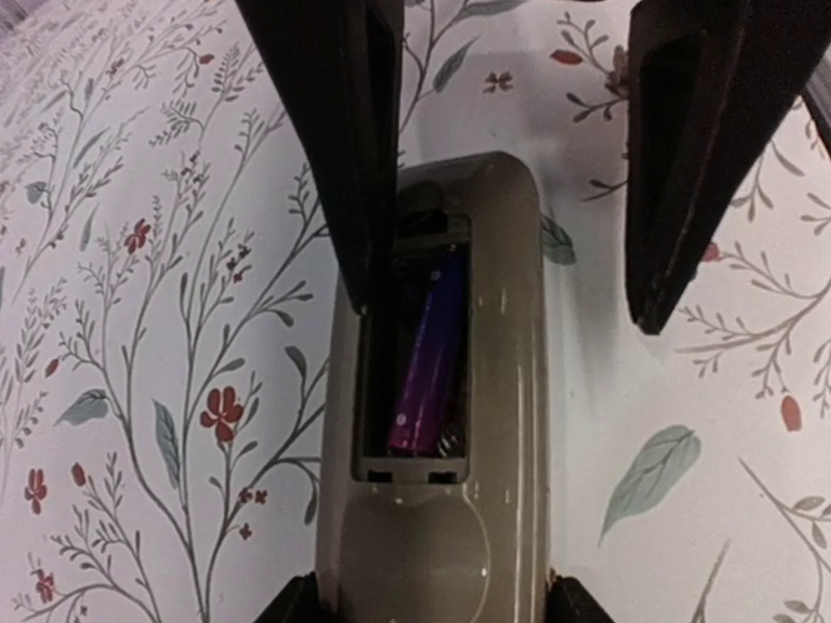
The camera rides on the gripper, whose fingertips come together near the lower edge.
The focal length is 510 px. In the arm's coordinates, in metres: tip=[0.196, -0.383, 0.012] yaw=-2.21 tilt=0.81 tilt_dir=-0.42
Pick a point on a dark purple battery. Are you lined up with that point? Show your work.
Dark purple battery: at (416, 424)
Going straight down, the gripper lands at: (435, 601)
Offset right in the picture ≈ -0.001 m
Offset up in the picture ≈ 0.035 m
Picture right, in the arm's axes = (cos(yaw), sin(yaw)) = (cos(-2.21), sin(-2.21)) = (-0.597, -0.803)
Picture up, in the arm's axes = (-sin(yaw), cos(yaw)) = (0.803, -0.597)
Move = offset right · picture right + offset up · picture up = -0.001 · (-0.597, -0.803) + 0.035 · (0.803, -0.597) = (0.029, -0.020) m
Goal = tip + move = (0.196, -0.383) + (0.029, -0.020) = (0.225, -0.403) m
Length of the move = √(0.029² + (-0.020)²) = 0.035 m
Lined up (within 0.02 m)? 0.035 ≥ 0.02, so no
